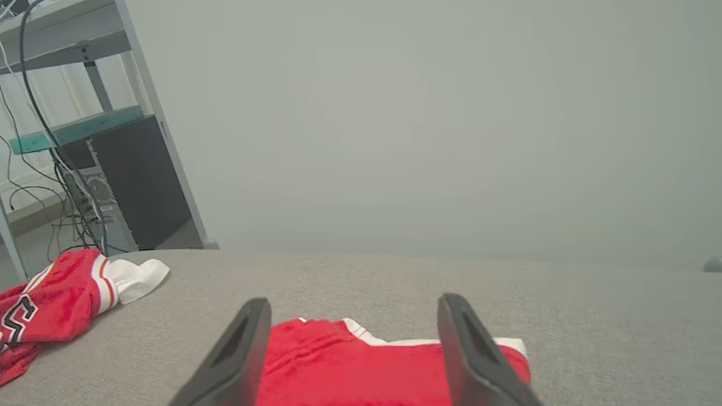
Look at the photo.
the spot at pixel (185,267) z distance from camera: 49 centimetres
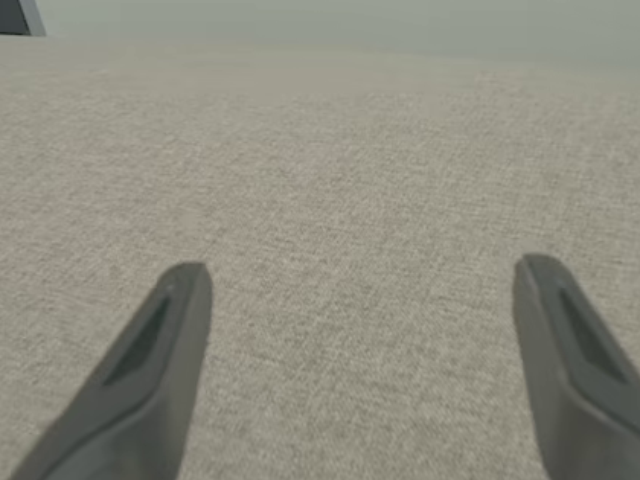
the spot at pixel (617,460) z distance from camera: 7 centimetres
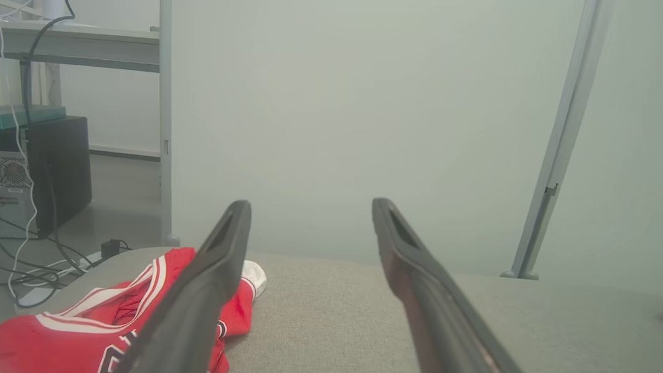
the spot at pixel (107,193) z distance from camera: 177 centimetres
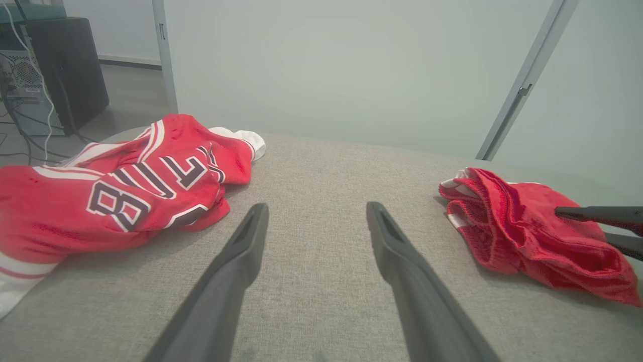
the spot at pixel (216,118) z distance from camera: 72 centimetres
